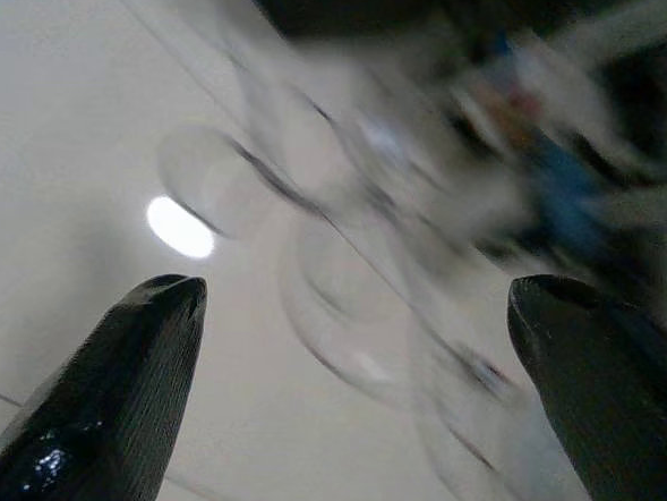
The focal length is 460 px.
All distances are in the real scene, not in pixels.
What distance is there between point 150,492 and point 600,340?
77 millimetres

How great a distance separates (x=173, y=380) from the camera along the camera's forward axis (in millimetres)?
82

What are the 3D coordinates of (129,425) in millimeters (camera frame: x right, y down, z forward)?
(-28, 24, 63)

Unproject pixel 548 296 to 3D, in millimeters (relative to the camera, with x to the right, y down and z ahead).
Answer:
(39, 8, 86)

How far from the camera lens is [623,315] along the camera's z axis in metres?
0.074

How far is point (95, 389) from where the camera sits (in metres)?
0.059

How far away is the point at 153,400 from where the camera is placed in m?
0.071

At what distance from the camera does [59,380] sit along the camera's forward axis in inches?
2.42

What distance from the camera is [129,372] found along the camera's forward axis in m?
0.063

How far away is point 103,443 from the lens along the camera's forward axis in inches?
2.24

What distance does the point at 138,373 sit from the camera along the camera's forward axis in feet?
0.213

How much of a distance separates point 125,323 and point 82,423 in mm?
19

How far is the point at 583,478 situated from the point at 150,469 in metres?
0.074

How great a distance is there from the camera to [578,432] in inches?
3.28

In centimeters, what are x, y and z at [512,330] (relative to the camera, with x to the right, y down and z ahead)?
(4.1, 1.8, 10.6)
